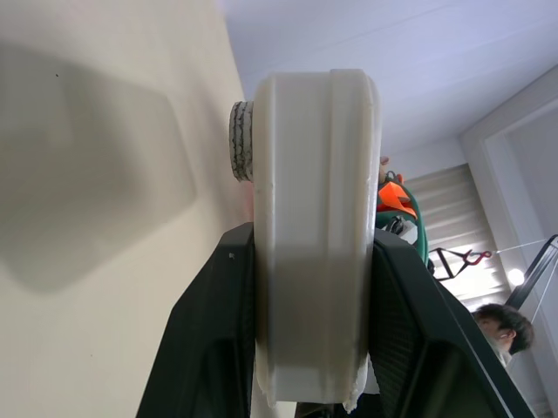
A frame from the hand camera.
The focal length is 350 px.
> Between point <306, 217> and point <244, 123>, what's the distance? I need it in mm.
29
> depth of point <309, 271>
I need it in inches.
2.9
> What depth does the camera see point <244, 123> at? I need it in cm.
8.3
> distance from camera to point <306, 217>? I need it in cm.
7.3
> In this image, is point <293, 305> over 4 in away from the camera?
Nope.
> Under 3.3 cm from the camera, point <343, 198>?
Nope.
